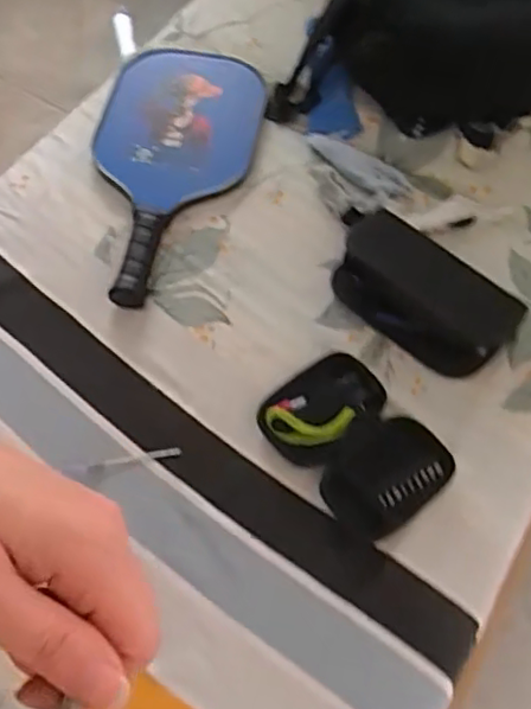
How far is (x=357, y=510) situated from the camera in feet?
2.229

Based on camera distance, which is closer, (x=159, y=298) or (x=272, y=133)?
(x=159, y=298)

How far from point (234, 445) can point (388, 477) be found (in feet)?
0.507

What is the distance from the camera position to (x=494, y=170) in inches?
34.72

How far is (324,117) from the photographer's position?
95.2cm

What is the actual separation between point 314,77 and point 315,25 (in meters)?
0.080

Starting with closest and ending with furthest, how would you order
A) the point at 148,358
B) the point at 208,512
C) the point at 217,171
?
1. the point at 208,512
2. the point at 148,358
3. the point at 217,171

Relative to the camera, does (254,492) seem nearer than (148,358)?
Yes

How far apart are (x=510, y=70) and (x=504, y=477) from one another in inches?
21.26

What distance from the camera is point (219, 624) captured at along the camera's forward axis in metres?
0.625

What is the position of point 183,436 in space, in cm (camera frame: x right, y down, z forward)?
(-8.0, 8.1, 72.4)

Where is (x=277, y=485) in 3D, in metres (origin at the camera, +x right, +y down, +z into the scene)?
(0.014, 0.126, 0.702)

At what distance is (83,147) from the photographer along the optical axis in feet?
3.006

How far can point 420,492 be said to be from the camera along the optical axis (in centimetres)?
68.1

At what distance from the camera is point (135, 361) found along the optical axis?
0.767 meters

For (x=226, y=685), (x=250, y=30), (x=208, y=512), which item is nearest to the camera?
(x=226, y=685)

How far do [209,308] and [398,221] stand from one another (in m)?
0.231

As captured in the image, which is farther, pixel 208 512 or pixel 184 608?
pixel 208 512

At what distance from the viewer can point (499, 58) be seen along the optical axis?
90.1 centimetres

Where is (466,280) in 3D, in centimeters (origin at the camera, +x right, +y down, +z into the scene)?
(21.2, -7.8, 74.3)

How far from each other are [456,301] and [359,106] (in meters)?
0.356

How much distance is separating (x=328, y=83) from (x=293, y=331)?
38.5 centimetres

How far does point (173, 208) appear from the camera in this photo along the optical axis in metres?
0.850
